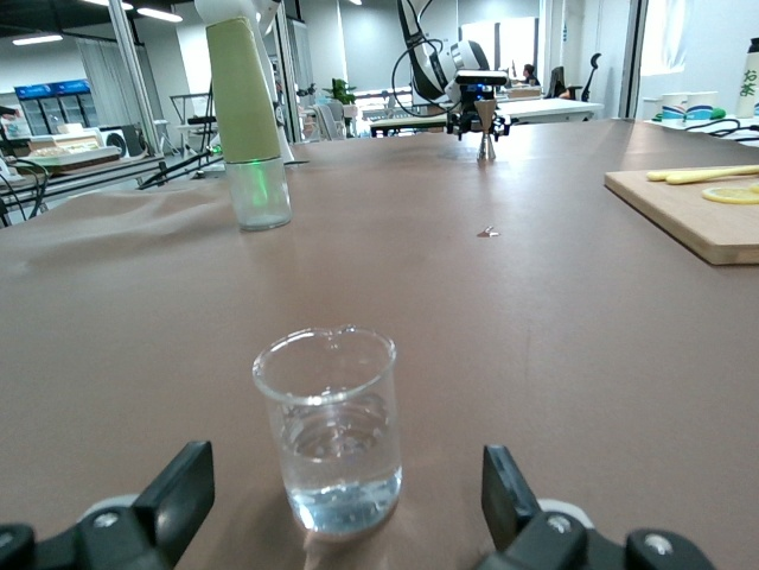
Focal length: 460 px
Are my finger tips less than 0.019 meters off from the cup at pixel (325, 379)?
no
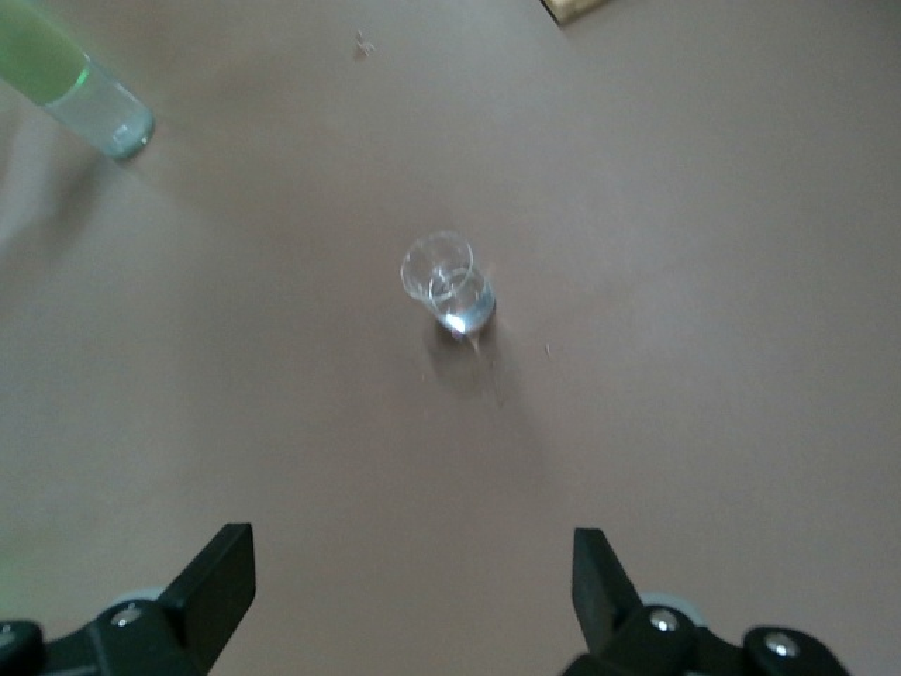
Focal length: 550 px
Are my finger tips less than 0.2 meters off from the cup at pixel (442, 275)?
no
